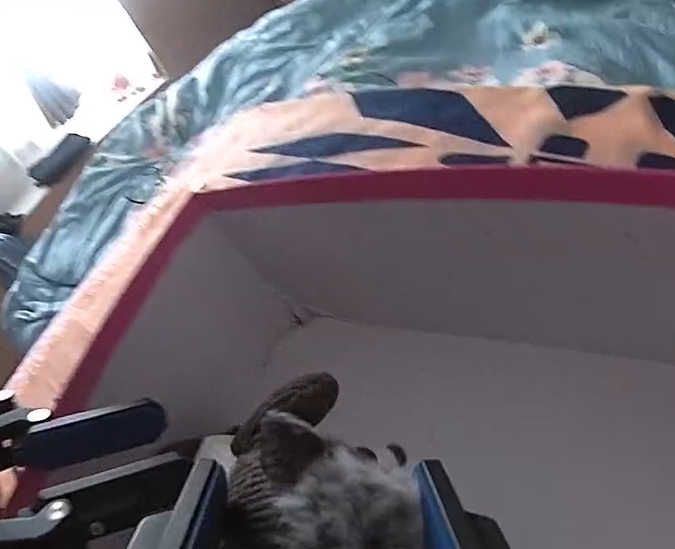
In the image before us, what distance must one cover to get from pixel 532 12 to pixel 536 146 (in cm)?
46.6

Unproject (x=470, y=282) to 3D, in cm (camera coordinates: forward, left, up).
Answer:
(19.5, -5.3, -0.2)

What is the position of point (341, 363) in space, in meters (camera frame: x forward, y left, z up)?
(0.256, -0.002, -0.046)

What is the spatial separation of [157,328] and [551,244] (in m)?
0.168

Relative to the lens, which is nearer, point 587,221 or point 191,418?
point 587,221

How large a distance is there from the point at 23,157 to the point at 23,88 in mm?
328

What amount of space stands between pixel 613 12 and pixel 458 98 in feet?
1.393

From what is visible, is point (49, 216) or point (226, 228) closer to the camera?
point (226, 228)

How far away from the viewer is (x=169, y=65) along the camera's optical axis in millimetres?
2216

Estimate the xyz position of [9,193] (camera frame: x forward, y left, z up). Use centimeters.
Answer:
(191.9, 148.4, 42.7)

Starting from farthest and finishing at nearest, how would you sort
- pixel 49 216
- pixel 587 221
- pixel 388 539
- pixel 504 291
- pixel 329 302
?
pixel 49 216 > pixel 329 302 > pixel 504 291 > pixel 587 221 > pixel 388 539

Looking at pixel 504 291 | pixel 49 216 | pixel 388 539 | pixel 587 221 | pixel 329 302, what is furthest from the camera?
pixel 49 216

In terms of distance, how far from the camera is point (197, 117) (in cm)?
101.2

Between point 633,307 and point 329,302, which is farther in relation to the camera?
point 329,302

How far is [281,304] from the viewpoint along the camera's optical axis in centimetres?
27.7

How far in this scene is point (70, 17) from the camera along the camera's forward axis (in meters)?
1.863

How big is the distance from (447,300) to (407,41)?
1.968 ft

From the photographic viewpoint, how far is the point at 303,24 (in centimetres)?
110.2

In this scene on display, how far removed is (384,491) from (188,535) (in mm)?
45

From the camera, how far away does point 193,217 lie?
0.753ft

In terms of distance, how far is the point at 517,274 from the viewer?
0.579 feet

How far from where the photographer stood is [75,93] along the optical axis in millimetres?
2024

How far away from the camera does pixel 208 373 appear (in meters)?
0.242
